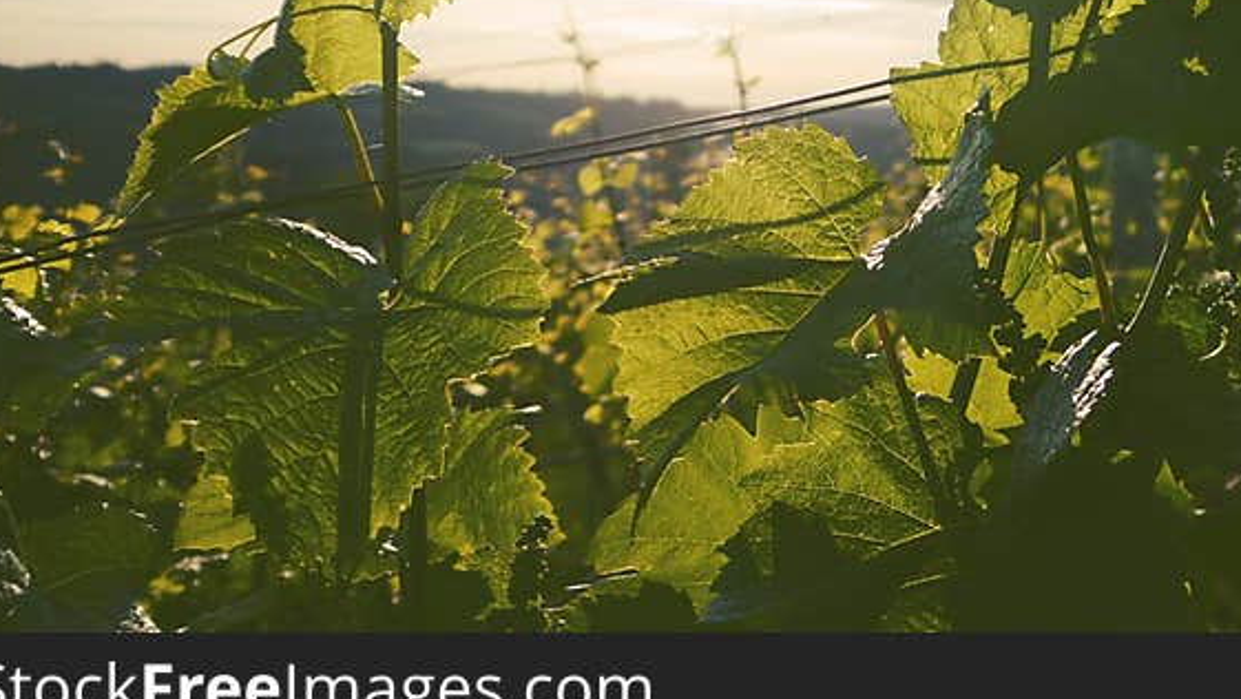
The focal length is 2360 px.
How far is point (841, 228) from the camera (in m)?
0.86
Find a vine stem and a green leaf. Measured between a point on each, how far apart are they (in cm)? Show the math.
Vine stem: at (392, 147), depth ~ 97.1 cm
Green leaf: at (319, 335), depth ~ 92.9 cm
Gap in the image plane ~ 7.5 cm
Depth gap = 97.1 - 92.9 = 4.2 cm
Distance = sqrt(gap in the image plane**2 + depth gap**2) = sqrt(7.5**2 + 4.2**2) = 8.6 cm
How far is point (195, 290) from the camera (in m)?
0.93
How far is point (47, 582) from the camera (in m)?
1.08
